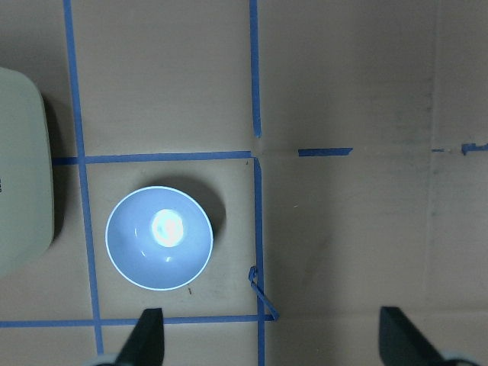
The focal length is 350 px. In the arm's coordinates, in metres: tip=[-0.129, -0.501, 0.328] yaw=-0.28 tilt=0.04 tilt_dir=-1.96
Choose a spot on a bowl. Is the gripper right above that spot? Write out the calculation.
Bowl: pixel (158, 232)
Where the gripper would land: (256, 191)
Gap right in the image ≈ -0.137 m
Gap up in the image ≈ -0.056 m
Image right, in the arm's axes = (cos(yaw), sin(yaw)) = (cos(-0.28), sin(-0.28)) = (0.961, -0.276)
Image up, in the arm's axes = (-sin(yaw), cos(yaw)) = (0.276, 0.961)
Move = gap right × image right + gap up × image up = -0.137 × (0.961, -0.276) + (-0.056) × (0.276, 0.961) = (-0.147, -0.016) m
Goal = tip + move = (-0.129, -0.501) + (-0.147, -0.016) = (-0.276, -0.517) m
Distance to move = √((-0.147)² + (-0.016)²) = 0.148 m
Lined up (within 0.02 m)? 0.148 ≥ 0.02, so no
